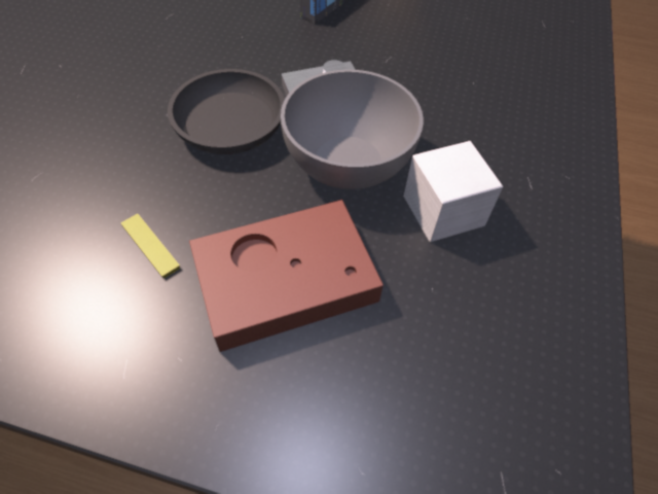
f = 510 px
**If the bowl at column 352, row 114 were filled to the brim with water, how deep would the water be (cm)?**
around 6.1 cm

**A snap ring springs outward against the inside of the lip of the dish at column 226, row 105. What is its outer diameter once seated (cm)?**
around 11.3 cm

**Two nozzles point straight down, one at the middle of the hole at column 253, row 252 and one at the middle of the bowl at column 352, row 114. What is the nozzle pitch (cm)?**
around 16.0 cm

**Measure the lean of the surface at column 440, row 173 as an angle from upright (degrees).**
around 90°

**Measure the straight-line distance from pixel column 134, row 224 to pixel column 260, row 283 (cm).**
around 14.9 cm

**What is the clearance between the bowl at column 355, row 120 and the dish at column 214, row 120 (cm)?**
around 1.7 cm

